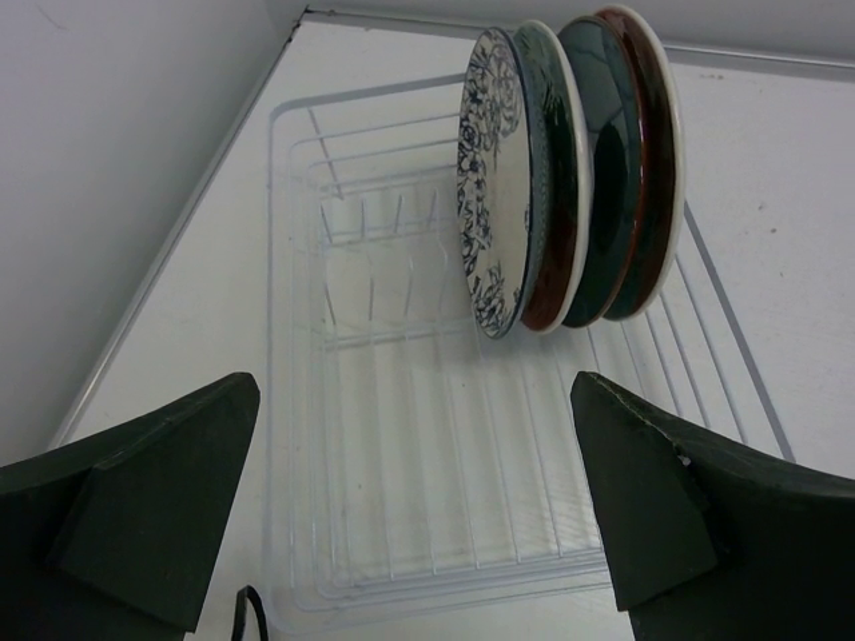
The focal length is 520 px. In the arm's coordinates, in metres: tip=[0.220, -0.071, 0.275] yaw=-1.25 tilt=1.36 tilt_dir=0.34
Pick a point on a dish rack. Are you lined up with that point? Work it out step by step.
Dish rack: pixel (429, 488)
Going straight down, the gripper lands at: (454, 514)
Gap right in the picture ≈ -0.020 m
Gap up in the picture ≈ 0.019 m
Picture right, in the arm's axes = (cos(yaw), sin(yaw)) = (cos(-1.25), sin(-1.25)) = (0.315, -0.949)
Picture up, in the arm's axes = (-sin(yaw), cos(yaw)) = (0.949, 0.315)
Move = gap right × picture right + gap up × picture up = -0.020 × (0.315, -0.949) + 0.019 × (0.949, 0.315) = (0.012, 0.025) m
Target = tip + move = (0.220, -0.071) + (0.012, 0.025) = (0.232, -0.046) m
Length of the move = √(0.012² + 0.025²) = 0.028 m
Lined up (within 0.02 m)? 0.028 ≥ 0.02, so no
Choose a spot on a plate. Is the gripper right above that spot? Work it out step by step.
Plate: pixel (559, 277)
Going straight down, the gripper lands at: (454, 514)
Gap right in the picture ≈ 0.071 m
Gap up in the picture ≈ 0.115 m
Picture right, in the arm's axes = (cos(yaw), sin(yaw)) = (cos(-1.25), sin(-1.25)) = (0.315, -0.949)
Picture up, in the arm's axes = (-sin(yaw), cos(yaw)) = (0.949, 0.315)
Move = gap right × picture right + gap up × picture up = 0.071 × (0.315, -0.949) + 0.115 × (0.949, 0.315) = (0.132, -0.031) m
Target = tip + move = (0.220, -0.071) + (0.132, -0.031) = (0.352, -0.102) m
Length of the move = √(0.132² + (-0.031)²) = 0.136 m
Lined up (within 0.02 m)? 0.136 ≥ 0.02, so no
